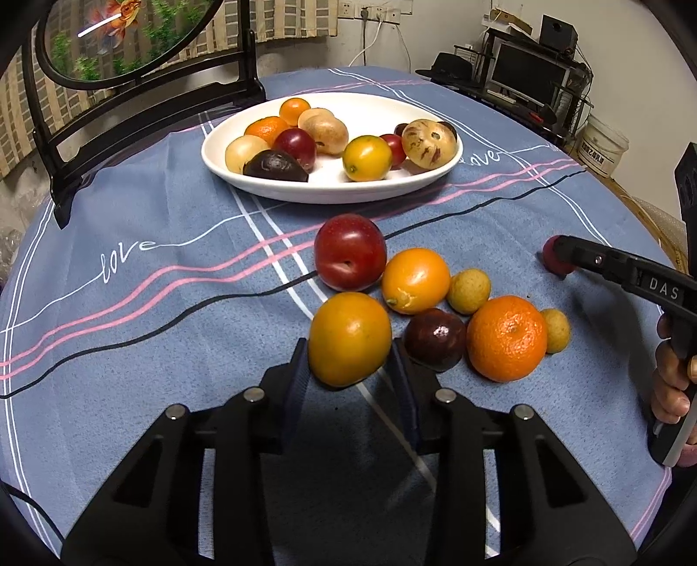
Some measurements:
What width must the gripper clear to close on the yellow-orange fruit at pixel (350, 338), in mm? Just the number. 36
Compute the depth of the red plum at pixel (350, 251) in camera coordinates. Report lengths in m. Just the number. 0.131
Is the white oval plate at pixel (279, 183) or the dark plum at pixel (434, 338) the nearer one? dark plum
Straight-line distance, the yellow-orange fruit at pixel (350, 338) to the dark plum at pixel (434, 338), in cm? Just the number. 4.1
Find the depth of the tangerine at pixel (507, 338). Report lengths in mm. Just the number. 108
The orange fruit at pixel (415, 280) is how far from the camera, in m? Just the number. 0.128
